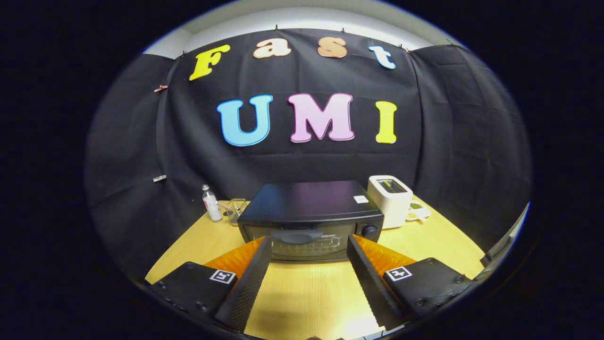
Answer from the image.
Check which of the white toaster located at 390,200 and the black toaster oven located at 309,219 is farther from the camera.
the white toaster
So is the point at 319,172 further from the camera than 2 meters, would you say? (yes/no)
no
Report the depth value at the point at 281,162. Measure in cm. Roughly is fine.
approximately 84 centimeters
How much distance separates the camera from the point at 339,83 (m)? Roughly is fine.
approximately 0.73 meters
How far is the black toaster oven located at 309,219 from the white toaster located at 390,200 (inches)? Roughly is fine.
approximately 12 inches
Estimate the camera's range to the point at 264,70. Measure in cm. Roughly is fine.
approximately 66 centimeters
